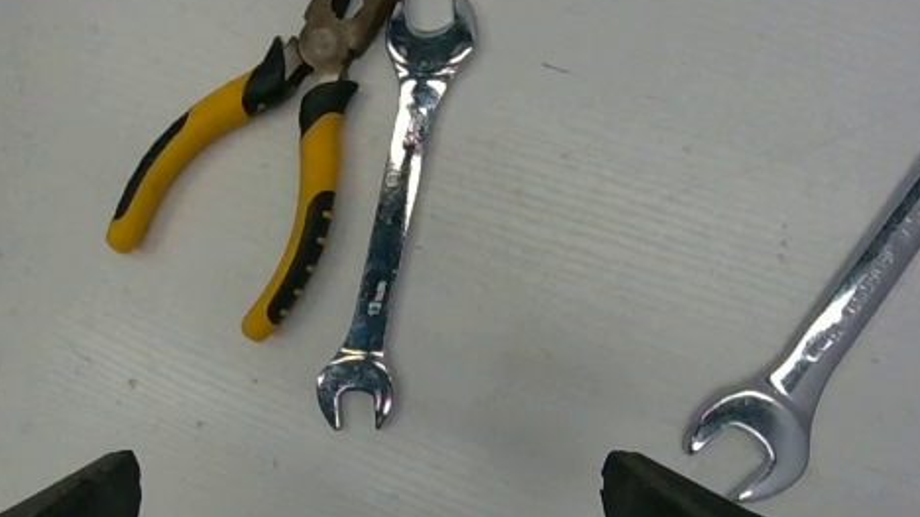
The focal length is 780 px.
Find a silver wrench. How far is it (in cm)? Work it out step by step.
Location: (396, 207)
Edges: (361, 392), (431, 31)
Size in pixels = sqrt((431 - 361)**2 + (392 - 31)**2) = 368 px
True size ~ 12.8 cm
Depth = focal length * true size / size in pixels = 780 * 12.8 / 368 = 27.1 cm
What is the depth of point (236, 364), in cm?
29.0
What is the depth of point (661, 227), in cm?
26.0
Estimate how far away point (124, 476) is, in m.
0.143
